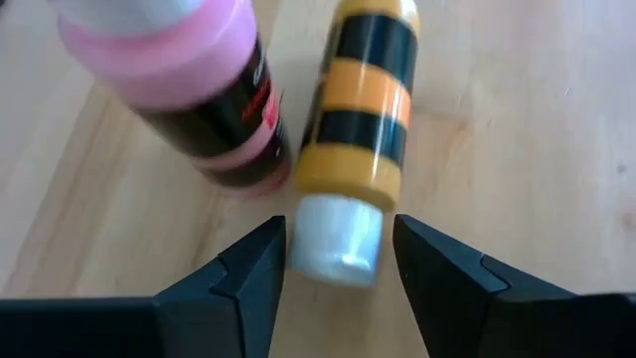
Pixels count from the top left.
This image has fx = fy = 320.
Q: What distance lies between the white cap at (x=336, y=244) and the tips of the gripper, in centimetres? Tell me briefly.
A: roughly 2.4 cm
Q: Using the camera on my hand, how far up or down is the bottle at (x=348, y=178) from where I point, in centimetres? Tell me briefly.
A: 2.5 cm up in the wrist view.
